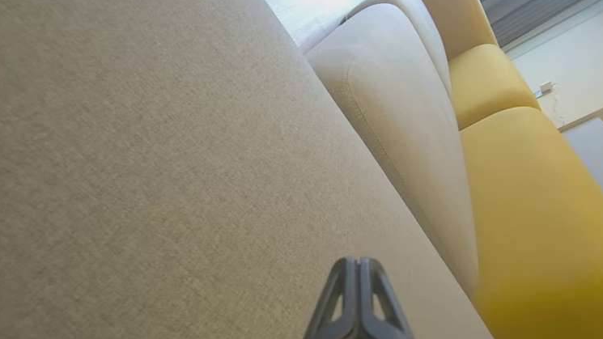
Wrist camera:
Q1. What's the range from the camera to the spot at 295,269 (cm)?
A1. 24.0

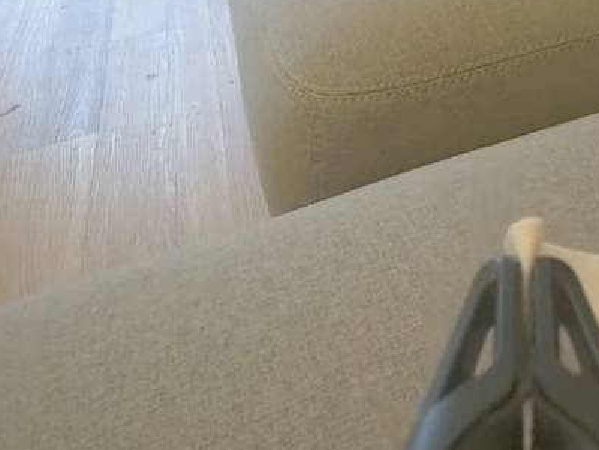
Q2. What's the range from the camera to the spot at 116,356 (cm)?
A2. 33.6

